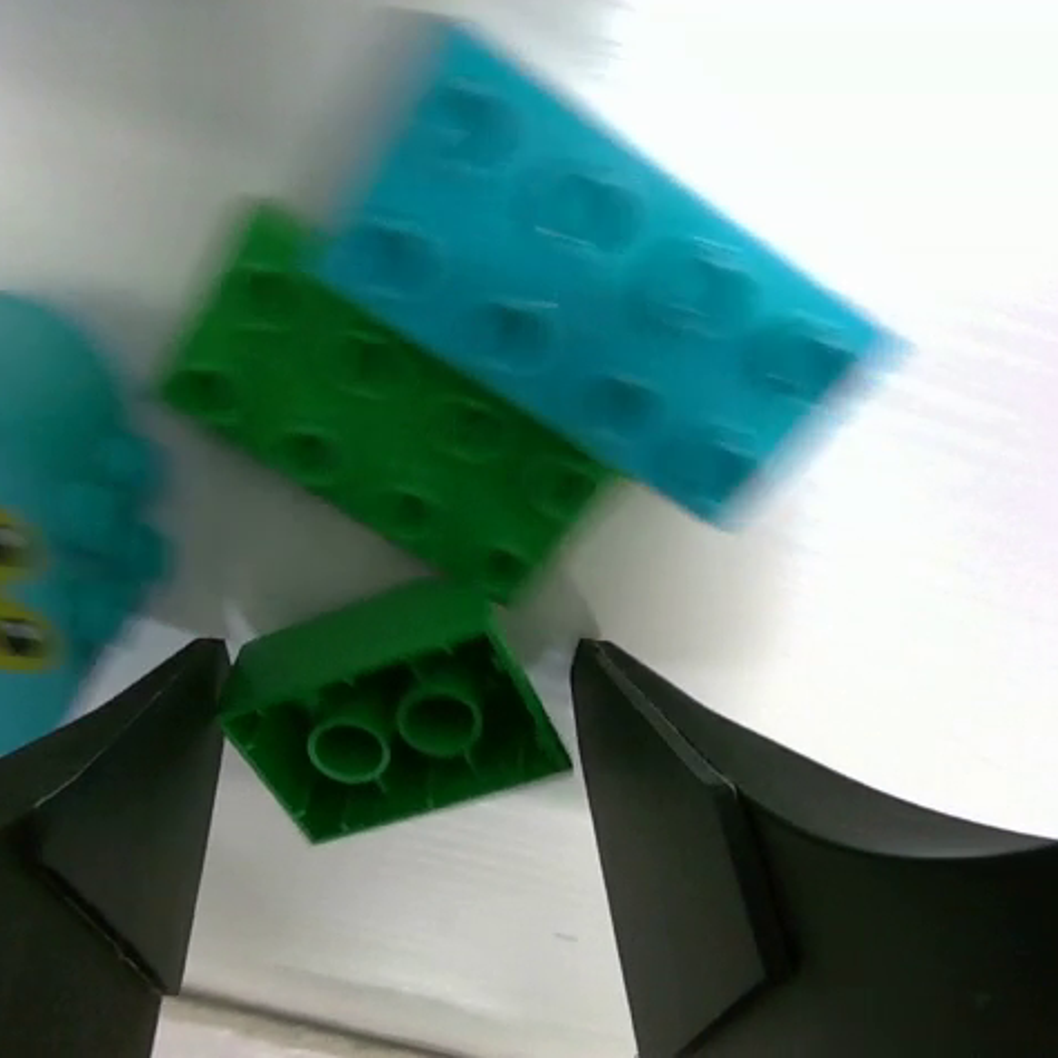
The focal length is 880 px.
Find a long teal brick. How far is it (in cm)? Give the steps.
Position in the image: (623, 300)
Opposite edges: (381, 148), (804, 431)
Apparent size = √((804 − 381)² + (431 − 148)²) = 509 px
Real size ≈ 6.0 cm
Distance = focal length × real size ÷ apparent size = 880 × 6.0 ÷ 509 = 10.4 cm
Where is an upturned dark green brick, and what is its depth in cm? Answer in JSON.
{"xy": [396, 713], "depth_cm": 13.1}
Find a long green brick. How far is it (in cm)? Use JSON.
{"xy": [389, 434], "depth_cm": 12.1}
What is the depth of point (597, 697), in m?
0.135
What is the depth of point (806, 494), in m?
0.132
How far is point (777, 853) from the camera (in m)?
0.070
